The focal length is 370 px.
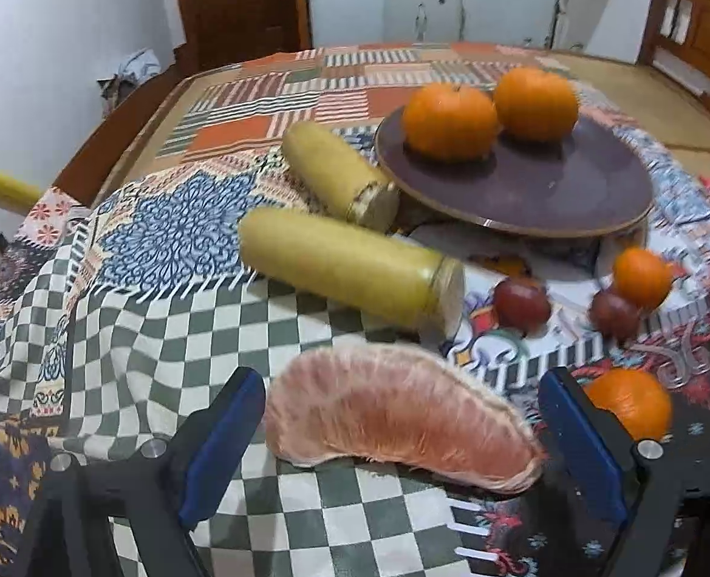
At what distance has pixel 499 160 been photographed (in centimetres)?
23.3

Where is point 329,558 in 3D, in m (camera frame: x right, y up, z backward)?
(-0.012, -0.094, -0.105)

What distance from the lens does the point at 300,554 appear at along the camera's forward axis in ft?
0.351

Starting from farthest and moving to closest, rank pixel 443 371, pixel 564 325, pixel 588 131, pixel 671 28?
pixel 671 28, pixel 588 131, pixel 564 325, pixel 443 371

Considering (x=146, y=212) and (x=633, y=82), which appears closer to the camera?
(x=146, y=212)

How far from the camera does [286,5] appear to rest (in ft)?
6.402

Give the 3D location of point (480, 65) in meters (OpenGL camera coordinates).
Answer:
(0.351, 0.653, -0.906)

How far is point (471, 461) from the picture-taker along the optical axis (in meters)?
0.113

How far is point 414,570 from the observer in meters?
0.099

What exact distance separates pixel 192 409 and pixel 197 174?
0.680ft

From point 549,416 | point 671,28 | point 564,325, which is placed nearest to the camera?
point 549,416

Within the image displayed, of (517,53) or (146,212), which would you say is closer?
(146,212)

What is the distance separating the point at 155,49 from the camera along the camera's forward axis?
5.922ft

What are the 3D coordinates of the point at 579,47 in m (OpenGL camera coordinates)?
(1.239, 1.382, -1.518)

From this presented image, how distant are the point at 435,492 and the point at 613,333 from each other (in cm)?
10.7

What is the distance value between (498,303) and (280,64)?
1152 millimetres

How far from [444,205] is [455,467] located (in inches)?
4.86

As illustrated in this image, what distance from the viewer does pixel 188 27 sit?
197.4 cm

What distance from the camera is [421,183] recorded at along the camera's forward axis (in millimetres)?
213

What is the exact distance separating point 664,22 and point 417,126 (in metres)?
1.696

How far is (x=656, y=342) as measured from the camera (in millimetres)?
138

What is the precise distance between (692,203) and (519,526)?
280 millimetres

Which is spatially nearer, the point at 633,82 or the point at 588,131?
the point at 588,131
